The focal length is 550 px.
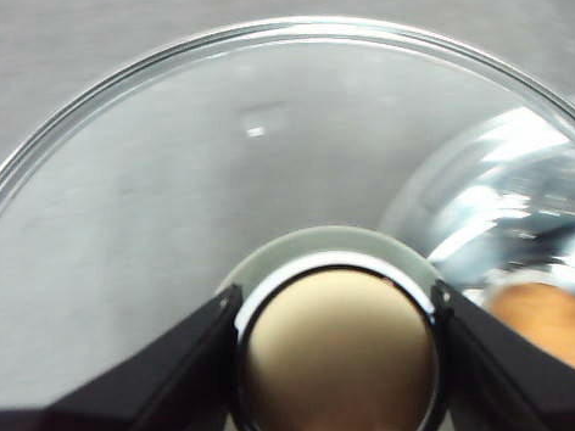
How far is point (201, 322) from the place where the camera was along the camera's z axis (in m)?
0.111

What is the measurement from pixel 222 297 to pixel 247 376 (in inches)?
0.82

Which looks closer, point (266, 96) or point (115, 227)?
point (115, 227)

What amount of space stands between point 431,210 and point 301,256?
117 millimetres

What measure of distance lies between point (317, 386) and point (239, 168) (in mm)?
307

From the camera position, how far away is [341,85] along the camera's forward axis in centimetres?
42.6

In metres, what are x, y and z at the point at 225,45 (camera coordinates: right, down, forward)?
(-0.019, -0.053, 0.172)

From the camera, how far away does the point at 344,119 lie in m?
0.416

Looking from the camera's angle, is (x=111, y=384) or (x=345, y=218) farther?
(x=345, y=218)

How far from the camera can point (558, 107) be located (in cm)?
17.1

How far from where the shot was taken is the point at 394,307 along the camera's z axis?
0.352ft

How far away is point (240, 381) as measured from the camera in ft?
0.359

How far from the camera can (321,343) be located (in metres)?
0.106

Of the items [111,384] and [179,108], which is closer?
[111,384]

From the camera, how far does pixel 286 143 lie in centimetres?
40.9

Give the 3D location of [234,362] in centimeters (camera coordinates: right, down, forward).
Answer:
(-1.1, 3.0, 11.6)

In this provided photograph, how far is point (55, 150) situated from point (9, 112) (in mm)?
297
